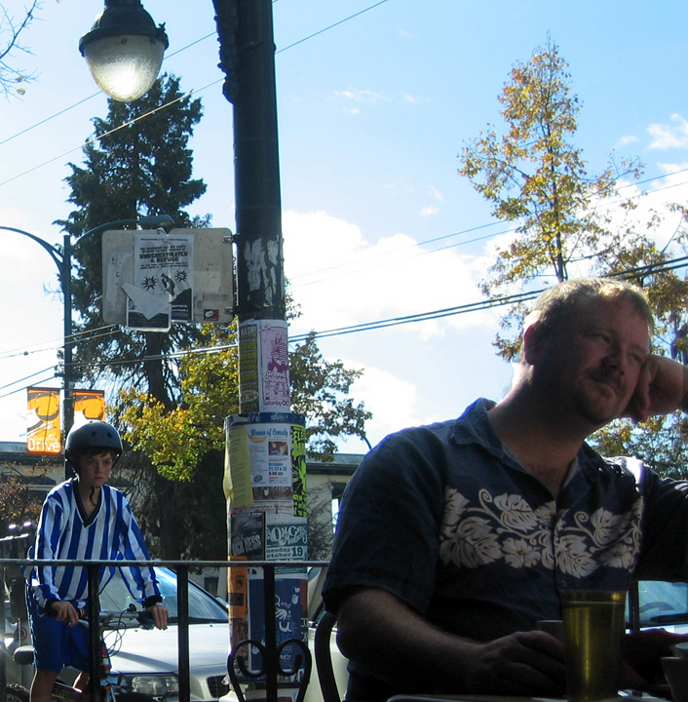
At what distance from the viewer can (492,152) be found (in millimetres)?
19734

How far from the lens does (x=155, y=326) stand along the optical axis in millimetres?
7398

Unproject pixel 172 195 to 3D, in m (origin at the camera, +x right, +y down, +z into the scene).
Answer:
(-6.71, -6.09, 41.25)

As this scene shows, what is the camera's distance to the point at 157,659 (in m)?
6.02

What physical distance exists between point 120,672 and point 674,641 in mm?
4322

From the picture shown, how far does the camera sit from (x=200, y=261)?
657 centimetres

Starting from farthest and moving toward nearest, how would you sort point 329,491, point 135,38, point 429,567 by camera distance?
point 329,491
point 135,38
point 429,567

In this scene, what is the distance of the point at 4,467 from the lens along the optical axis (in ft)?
144

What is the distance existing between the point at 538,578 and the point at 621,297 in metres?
0.64

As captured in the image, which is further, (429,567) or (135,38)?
(135,38)

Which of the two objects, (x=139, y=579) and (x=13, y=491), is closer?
(x=139, y=579)

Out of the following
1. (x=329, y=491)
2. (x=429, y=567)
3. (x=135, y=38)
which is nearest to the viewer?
(x=429, y=567)

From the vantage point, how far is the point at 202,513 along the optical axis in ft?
124

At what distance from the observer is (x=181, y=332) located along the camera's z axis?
3956cm

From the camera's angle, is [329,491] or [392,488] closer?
[392,488]

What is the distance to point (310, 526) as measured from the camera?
143 feet

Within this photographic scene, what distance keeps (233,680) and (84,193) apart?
39.4 metres

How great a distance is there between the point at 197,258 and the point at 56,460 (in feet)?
120

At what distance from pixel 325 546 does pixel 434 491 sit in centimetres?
3940

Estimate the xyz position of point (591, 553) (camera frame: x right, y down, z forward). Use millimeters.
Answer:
(528, 432, 2248)

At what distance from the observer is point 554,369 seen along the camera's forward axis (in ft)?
7.52

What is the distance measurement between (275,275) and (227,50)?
3.89 ft

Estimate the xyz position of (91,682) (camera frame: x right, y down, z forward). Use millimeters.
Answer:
(-1015, 1332, 4223)
